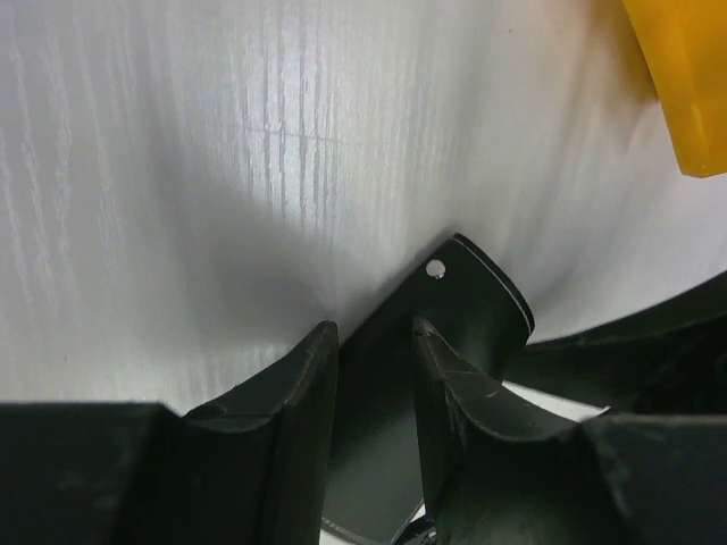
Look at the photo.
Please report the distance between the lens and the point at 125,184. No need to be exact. 0.10 meters
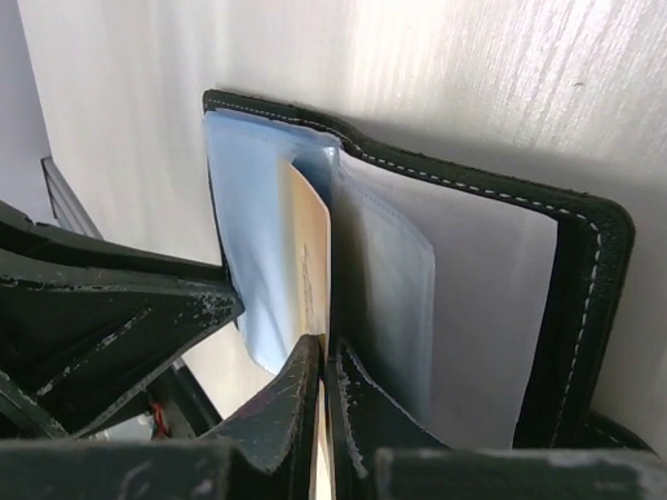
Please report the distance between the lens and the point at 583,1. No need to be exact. 0.08 meters
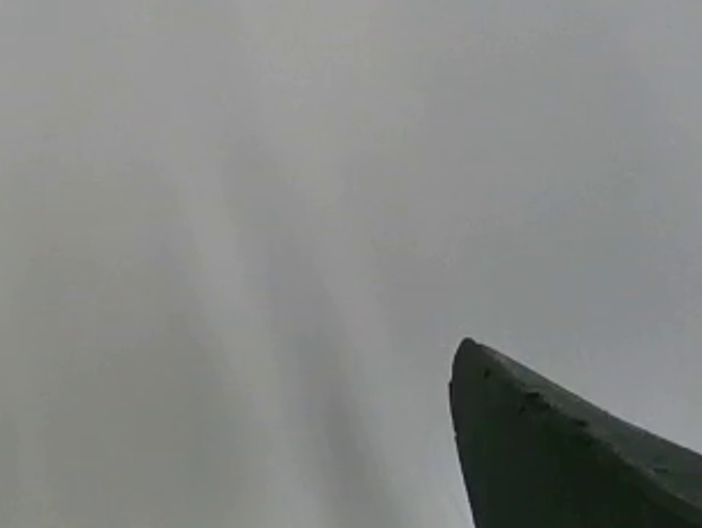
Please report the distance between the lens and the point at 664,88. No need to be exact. 0.29 meters
